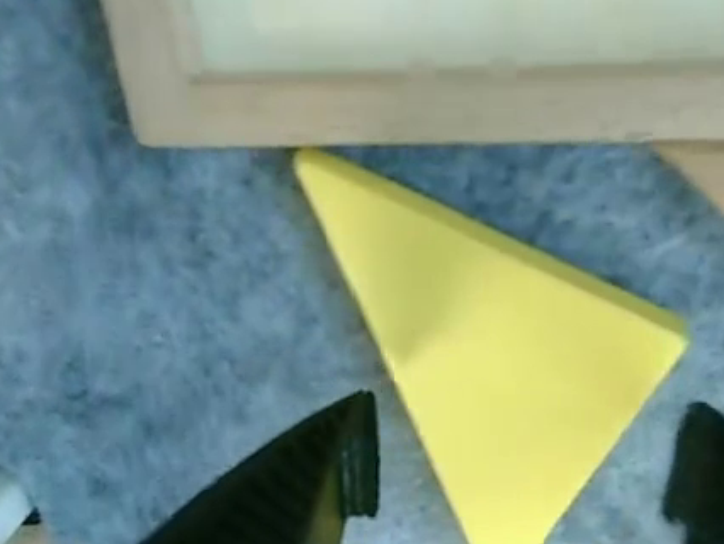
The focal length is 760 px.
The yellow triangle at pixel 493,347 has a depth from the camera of 13 centimeters.
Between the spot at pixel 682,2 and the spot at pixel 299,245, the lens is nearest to the spot at pixel 682,2.
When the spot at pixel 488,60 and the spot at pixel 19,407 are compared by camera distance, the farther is the spot at pixel 19,407.
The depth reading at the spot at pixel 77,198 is 14 centimeters.
